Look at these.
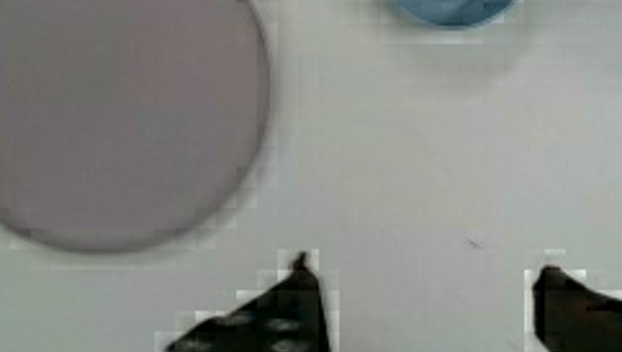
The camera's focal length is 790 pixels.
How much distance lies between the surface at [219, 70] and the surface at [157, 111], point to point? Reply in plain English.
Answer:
The Euclidean distance from the surface at [219, 70] to the surface at [157, 111] measures 2.0 inches.
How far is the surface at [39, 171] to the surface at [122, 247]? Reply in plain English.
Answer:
Measured point to point, the surface at [39, 171] and the surface at [122, 247] are 3.0 inches apart.
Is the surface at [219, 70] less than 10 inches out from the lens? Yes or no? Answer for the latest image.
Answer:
No.
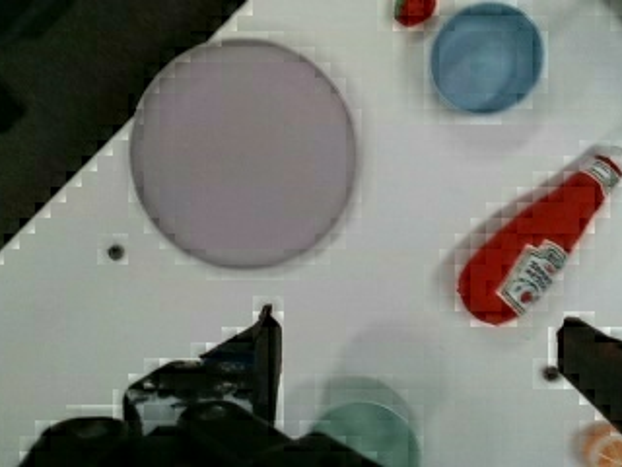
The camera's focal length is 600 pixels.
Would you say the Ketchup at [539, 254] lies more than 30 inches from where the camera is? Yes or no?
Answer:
No.
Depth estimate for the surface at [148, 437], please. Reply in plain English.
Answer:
Seen from the camera, the surface at [148, 437] lies at a depth of 4.1 inches.
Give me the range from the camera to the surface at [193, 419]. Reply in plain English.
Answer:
Measured from the camera, the surface at [193, 419] is 4.0 inches away.
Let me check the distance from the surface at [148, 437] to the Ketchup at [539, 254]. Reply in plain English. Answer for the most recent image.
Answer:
The distance of the surface at [148, 437] from the Ketchup at [539, 254] is about 18.8 inches.
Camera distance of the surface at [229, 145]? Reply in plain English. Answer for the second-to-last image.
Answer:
The surface at [229, 145] is at a depth of 21.0 inches.
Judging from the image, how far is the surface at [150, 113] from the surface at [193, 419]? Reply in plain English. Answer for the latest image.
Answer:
The distance from the surface at [150, 113] to the surface at [193, 419] is 19.0 inches.
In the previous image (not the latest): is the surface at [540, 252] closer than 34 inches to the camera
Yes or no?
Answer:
Yes.
